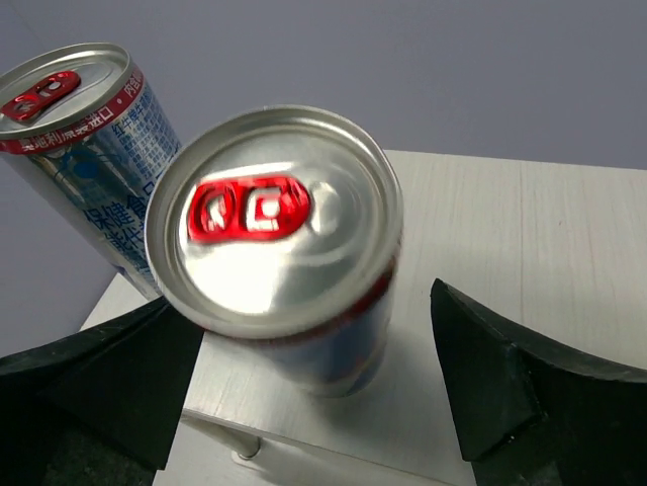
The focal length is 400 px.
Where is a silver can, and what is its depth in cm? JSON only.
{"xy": [88, 136], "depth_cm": 11.7}
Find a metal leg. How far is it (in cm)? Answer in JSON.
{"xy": [241, 442], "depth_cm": 39.5}
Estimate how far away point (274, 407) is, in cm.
18.2
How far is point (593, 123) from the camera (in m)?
0.359
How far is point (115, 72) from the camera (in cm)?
12.1
